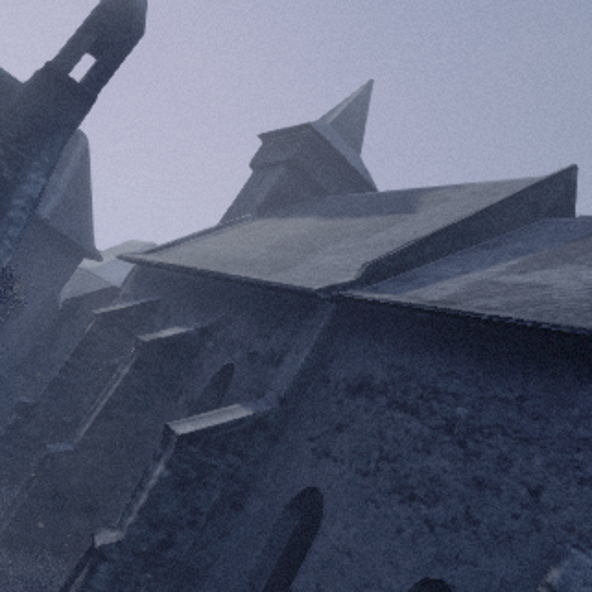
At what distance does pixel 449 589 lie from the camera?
6672 mm

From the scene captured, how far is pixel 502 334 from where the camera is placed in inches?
305

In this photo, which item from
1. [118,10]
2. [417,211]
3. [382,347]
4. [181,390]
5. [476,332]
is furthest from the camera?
[118,10]

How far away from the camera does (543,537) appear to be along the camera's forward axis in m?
5.88

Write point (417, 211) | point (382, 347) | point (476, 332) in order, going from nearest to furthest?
point (476, 332), point (382, 347), point (417, 211)

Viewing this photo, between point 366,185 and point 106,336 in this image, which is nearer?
point 106,336

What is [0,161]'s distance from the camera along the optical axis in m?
14.2

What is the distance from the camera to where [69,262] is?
27447 millimetres

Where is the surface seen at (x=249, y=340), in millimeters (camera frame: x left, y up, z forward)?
(842, -918, 12574)

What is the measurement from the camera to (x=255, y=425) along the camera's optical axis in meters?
10.3

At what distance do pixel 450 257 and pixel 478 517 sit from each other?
6353 mm

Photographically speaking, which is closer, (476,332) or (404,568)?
(404,568)

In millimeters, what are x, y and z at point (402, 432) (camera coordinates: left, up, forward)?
(-1568, -1945, 8268)

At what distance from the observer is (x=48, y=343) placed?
21.7 meters

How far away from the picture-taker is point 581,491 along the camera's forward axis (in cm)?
579

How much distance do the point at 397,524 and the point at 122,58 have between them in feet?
46.7

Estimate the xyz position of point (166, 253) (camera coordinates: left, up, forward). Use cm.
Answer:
(423, 147, 2146)

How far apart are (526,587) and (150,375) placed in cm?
985

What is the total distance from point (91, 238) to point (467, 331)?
22957 mm

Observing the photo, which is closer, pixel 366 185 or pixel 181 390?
pixel 181 390

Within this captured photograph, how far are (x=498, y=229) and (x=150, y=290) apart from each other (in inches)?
443

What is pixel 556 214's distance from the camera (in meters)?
13.8

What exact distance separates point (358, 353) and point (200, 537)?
3.94 meters
